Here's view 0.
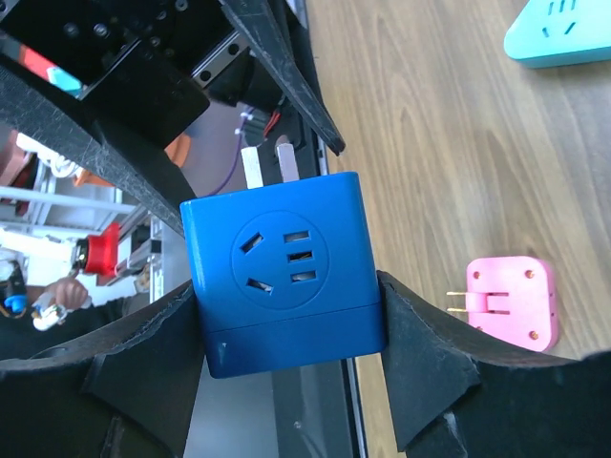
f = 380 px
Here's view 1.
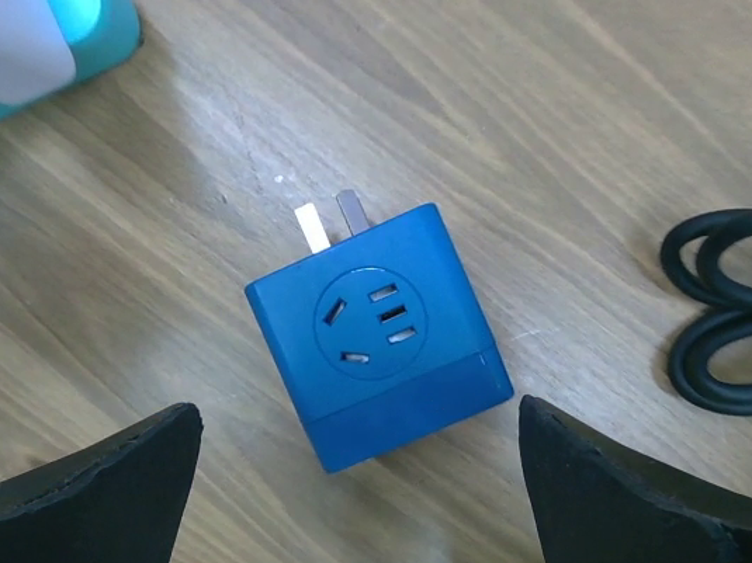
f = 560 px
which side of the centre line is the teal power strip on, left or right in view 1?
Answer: Left.
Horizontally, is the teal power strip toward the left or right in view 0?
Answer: Right.
